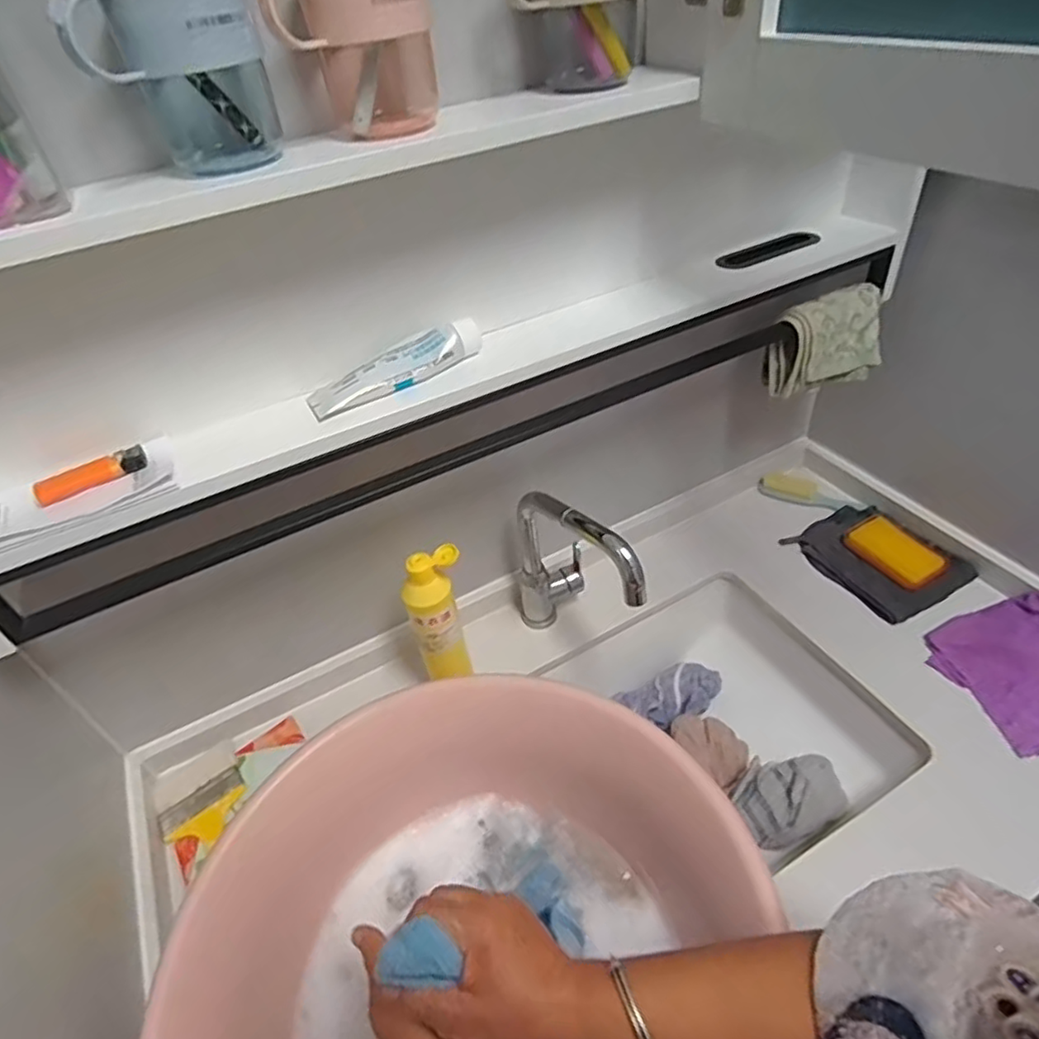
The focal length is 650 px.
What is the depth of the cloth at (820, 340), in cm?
77.8
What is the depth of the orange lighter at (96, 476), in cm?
51.7
